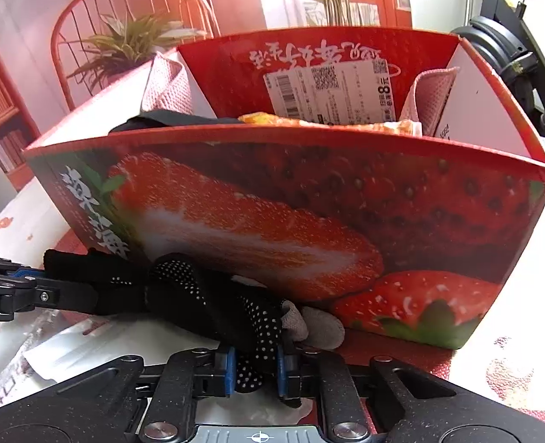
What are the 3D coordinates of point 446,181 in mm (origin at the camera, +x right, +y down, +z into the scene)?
(57, -14, 95)

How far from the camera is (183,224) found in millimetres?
168

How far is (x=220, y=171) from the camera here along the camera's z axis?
0.13 metres

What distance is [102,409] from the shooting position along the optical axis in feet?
0.18

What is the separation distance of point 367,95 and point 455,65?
0.325ft

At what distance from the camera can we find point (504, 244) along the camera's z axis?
0.10 meters

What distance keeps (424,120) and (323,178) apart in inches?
6.54

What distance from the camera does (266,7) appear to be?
0.64 m

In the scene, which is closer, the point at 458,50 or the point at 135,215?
the point at 135,215

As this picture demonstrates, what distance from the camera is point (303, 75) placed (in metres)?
0.31

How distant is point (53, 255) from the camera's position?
0.585 feet

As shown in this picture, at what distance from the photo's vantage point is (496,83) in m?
0.14

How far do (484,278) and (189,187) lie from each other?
0.14 metres

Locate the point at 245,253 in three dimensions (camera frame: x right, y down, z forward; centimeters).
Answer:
(-1.4, 1.6, 16.4)

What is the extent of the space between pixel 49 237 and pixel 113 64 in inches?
21.24

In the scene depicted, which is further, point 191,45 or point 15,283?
point 191,45

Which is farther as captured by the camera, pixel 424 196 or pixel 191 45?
pixel 191 45

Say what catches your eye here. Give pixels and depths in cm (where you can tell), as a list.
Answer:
- glove (316, 326): 17.7 cm
- white plastic bag (55, 352)
- red strawberry box (293, 217): 13.4 cm
